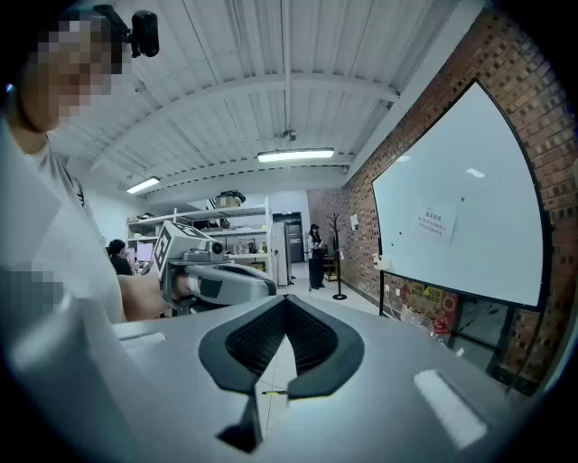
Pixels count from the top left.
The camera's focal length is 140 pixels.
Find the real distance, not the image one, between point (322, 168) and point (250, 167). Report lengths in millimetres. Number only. 1540
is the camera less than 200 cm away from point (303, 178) No.
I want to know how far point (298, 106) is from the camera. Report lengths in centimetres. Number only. 137.3
